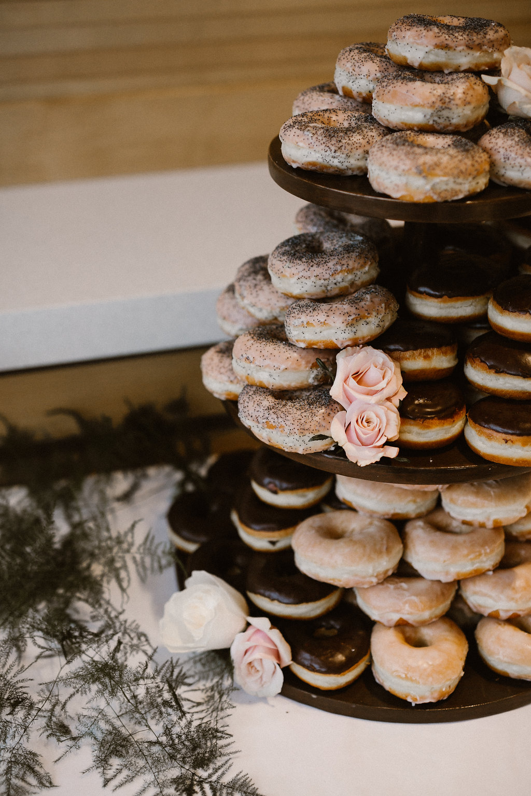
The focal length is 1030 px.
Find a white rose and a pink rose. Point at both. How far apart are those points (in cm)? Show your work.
White rose: at (203, 615), depth ~ 80.1 cm
Pink rose: at (260, 657), depth ~ 78.2 cm
Gap across the image ~ 5.2 cm
Depth gap = 80.1 - 78.2 = 1.9 cm
Distance = sqrt(gap across the image**2 + depth gap**2) = sqrt(5.2**2 + 1.9**2) = 5.5 cm
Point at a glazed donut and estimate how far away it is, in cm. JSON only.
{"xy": [447, 42], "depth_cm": 66.9}
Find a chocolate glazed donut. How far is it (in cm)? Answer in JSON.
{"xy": [287, 587], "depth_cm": 80.8}
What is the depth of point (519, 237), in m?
0.842
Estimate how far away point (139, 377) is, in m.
1.081
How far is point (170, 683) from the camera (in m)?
0.801
